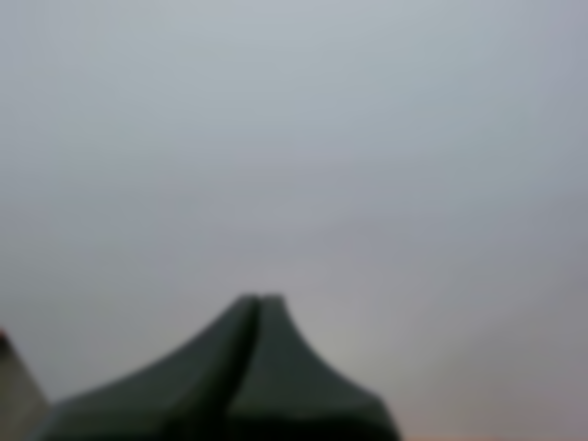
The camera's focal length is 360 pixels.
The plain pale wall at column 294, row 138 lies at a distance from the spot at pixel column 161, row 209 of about 6.0 in.
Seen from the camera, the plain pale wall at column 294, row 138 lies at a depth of 12.4 in.
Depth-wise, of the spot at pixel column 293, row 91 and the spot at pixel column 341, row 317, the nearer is the spot at pixel column 293, row 91.
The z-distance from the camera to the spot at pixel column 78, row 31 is 11.7 in.
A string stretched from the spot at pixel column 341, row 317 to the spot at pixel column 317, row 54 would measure 10.3 in.
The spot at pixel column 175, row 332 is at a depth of 16.9 in.
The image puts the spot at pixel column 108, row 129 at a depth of 12.9 in.
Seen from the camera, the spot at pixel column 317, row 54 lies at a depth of 11.2 in.
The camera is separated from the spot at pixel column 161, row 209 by 14.0 in.
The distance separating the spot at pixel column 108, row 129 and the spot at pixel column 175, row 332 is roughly 9.6 in.
